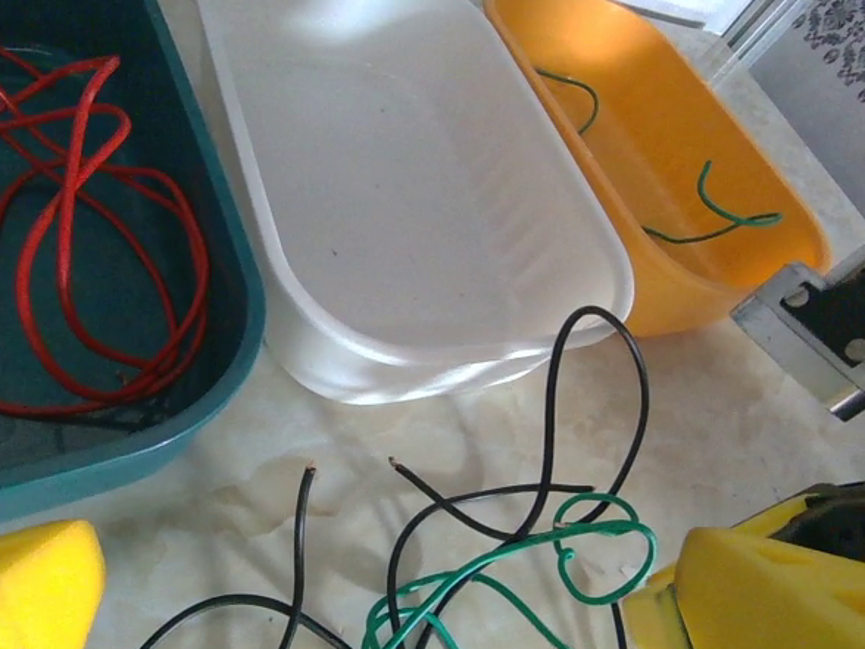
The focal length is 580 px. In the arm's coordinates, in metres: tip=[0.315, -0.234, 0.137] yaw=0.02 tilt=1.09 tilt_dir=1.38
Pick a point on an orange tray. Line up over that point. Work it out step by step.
Orange tray: pixel (661, 125)
Spot straight below the gripper: (245, 642)
Gap right in the image ~ 0.237 m
Gap up in the image ~ 0.337 m
Image right, in the arm's axes = (cos(yaw), sin(yaw)) = (cos(0.02), sin(0.02)) = (1.000, 0.020)
Image up, in the arm's axes = (-sin(yaw), cos(yaw)) = (-0.020, 1.000)
Move = gap right * image right + gap up * image up = 0.237 * (1.000, 0.020) + 0.337 * (-0.020, 1.000) = (0.230, 0.342) m
Goal = tip + move = (0.315, -0.234) + (0.230, 0.342) = (0.545, 0.108) m
Distance to move = sqrt(0.230**2 + 0.342**2) = 0.412 m
Lined up already (within 0.02 m)? 0.412 >= 0.02, so no
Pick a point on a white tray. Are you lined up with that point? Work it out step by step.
White tray: pixel (431, 231)
Spot straight below the gripper: (245, 642)
Gap right in the image ~ 0.068 m
Gap up in the image ~ 0.201 m
Image right, in the arm's axes = (cos(yaw), sin(yaw)) = (cos(0.02), sin(0.02)) = (1.000, 0.020)
Image up, in the arm's axes = (-sin(yaw), cos(yaw)) = (-0.020, 1.000)
Move = gap right * image right + gap up * image up = 0.068 * (1.000, 0.020) + 0.201 * (-0.020, 1.000) = (0.064, 0.202) m
Goal = tip + move = (0.315, -0.234) + (0.064, 0.202) = (0.379, -0.032) m
Distance to move = sqrt(0.064**2 + 0.202**2) = 0.212 m
Lined up (within 0.02 m)? 0.212 >= 0.02, so no
